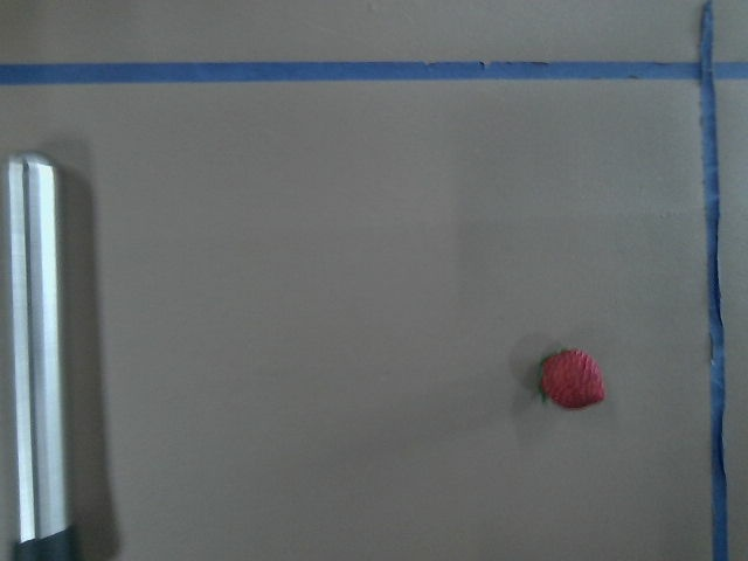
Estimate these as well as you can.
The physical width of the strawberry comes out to 3 centimeters.
